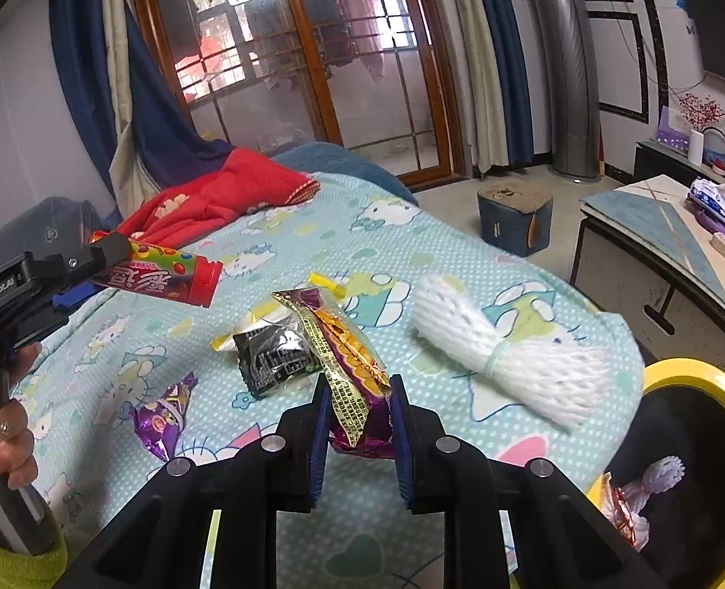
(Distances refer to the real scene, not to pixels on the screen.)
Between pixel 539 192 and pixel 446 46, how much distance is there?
1.21m

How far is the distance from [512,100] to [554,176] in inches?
24.38

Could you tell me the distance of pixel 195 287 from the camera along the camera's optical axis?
17.8cm

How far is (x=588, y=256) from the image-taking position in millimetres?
661

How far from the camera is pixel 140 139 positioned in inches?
38.86

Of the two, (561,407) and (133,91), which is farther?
(133,91)

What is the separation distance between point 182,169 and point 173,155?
9.1 centimetres

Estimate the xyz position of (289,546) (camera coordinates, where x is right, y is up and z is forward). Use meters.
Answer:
(-0.038, -0.132, 0.122)

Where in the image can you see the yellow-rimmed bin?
(707,380)

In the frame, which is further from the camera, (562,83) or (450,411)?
(562,83)

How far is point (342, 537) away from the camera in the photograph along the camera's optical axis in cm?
12.3

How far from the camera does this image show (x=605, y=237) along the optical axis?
1.903 ft

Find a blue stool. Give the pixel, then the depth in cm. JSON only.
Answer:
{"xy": [515, 218], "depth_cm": 108.1}

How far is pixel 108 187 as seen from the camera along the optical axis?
110.0 centimetres

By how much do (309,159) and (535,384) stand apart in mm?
1233

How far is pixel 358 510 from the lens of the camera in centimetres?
13.3

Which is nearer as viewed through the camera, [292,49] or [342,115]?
[292,49]

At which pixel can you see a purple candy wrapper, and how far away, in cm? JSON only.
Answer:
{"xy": [162, 422], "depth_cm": 18.4}

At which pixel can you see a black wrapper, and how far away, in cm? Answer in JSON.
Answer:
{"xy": [272, 359], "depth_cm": 20.9}

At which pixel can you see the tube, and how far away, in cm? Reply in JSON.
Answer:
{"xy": [167, 275], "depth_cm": 16.5}

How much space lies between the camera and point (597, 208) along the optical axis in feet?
1.93

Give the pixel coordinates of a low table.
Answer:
(668, 229)

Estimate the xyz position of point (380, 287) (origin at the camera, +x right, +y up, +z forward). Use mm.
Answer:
(17, 6, 290)
